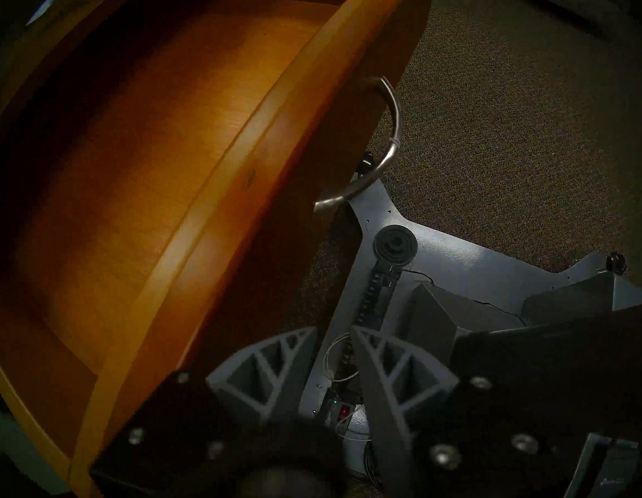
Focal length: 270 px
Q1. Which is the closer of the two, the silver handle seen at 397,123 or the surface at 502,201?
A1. The silver handle seen at 397,123

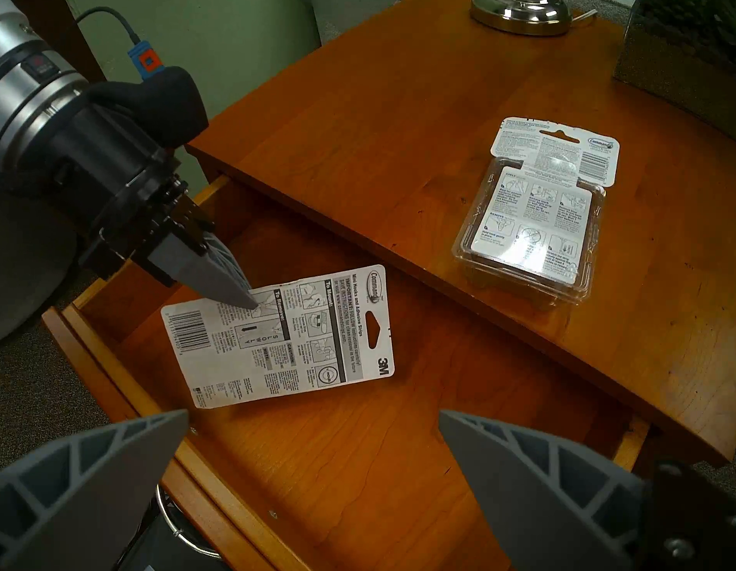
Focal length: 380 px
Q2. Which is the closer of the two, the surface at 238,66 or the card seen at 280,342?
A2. The card seen at 280,342

